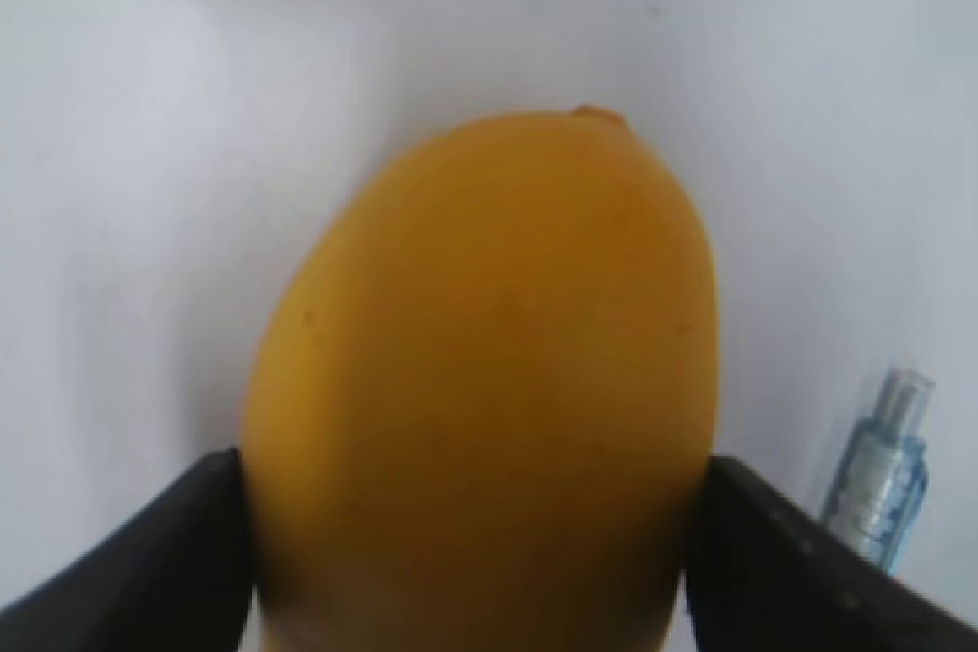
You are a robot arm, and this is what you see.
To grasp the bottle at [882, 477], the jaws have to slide right.
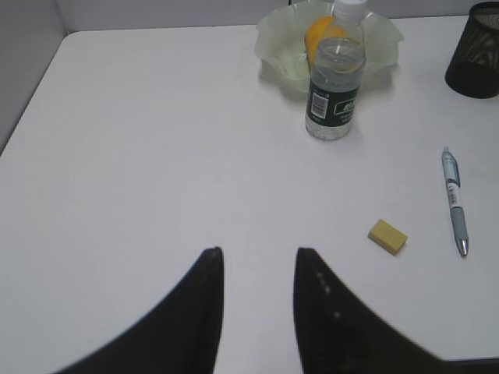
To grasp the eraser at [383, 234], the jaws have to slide right.
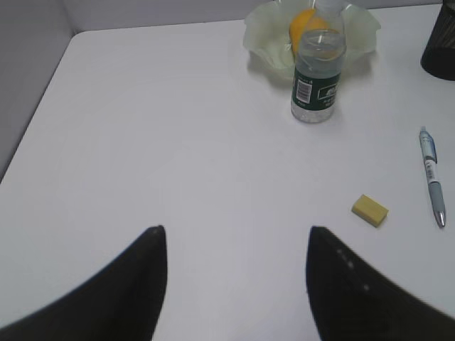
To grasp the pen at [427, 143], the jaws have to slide right.
